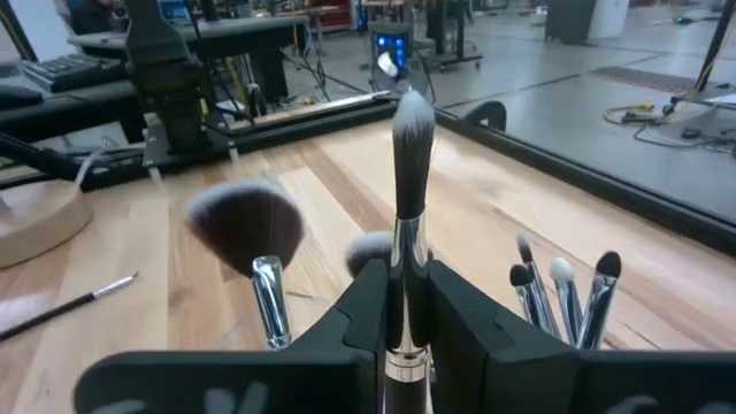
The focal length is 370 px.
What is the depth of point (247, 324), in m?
0.268
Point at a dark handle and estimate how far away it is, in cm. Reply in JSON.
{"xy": [87, 298], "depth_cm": 30.2}
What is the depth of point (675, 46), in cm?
418.6
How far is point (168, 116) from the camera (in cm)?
49.7
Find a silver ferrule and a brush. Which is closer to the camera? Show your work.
Silver ferrule: at (566, 288), depth ≈ 12.1 cm
Brush: at (244, 216), depth ≈ 16.2 cm
Compare the depths: 12.1 < 16.2
Closer to the camera: silver ferrule
